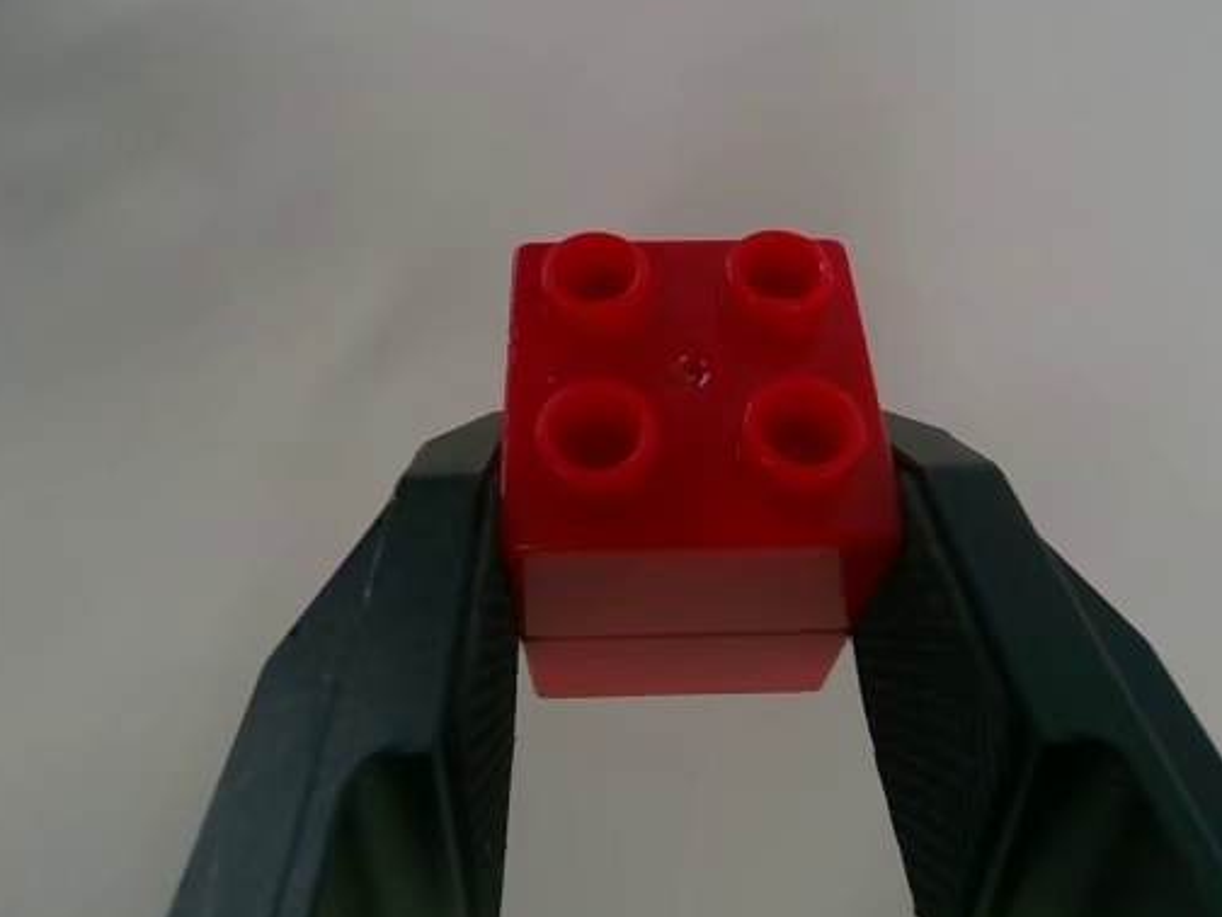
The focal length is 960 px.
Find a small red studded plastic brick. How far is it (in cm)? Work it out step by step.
Location: (692, 474)
Endpoints: (501, 467), (892, 459)
Span in the image = sqrt((892 - 501)^2 + (467 - 459)^2) = 391 px
True span: about 3.1 cm
Depth = focal length * true span / span in the image = 960 * 3.1 / 391 = 7.6 cm
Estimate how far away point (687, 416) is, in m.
0.08
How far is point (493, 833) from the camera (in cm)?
6.8
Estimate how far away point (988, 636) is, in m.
0.06
